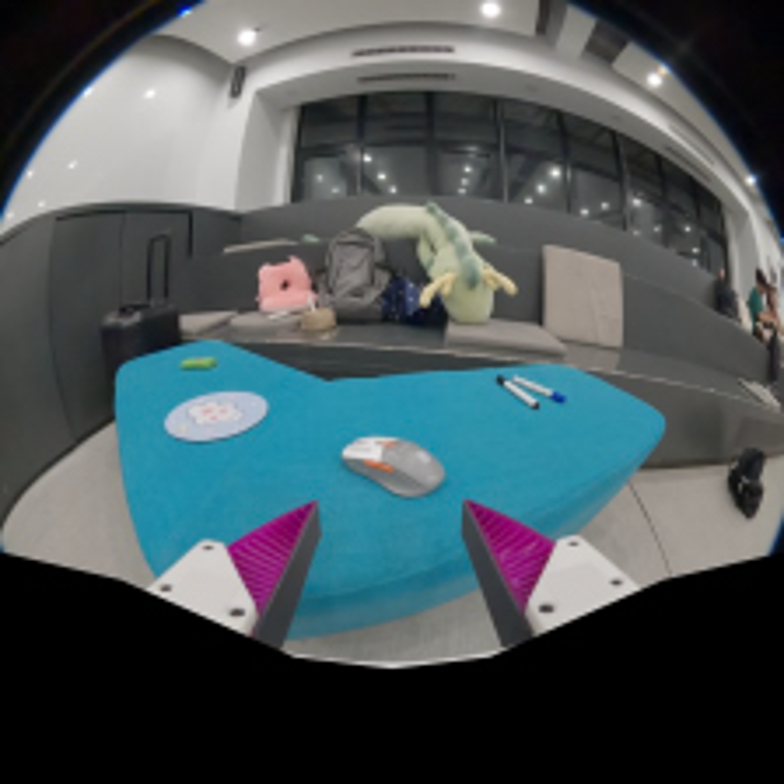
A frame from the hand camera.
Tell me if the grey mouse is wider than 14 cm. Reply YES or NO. NO.
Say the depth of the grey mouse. 33.4 cm.
